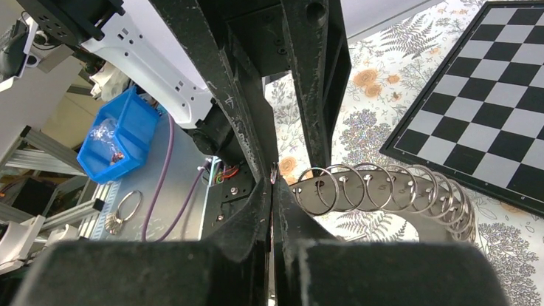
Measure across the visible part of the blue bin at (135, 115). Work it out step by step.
Physical span ≈ 25.7 cm
Edge pixels: (99, 182), (141, 98)
Span in the image = sqrt((141 - 99)^2 + (182 - 98)^2) = 94 px
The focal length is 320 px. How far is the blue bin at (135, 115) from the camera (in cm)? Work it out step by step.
Distance = focal length * physical span / span in the image = 320 * 25.7 / 94 = 87.5 cm
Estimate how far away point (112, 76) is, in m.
1.146
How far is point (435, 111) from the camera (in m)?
0.450
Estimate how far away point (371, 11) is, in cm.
73.0
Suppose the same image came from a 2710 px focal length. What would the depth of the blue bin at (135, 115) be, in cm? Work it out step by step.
Distance = focal length * physical span / span in the image = 2710 * 25.7 / 94 = 740.9 cm
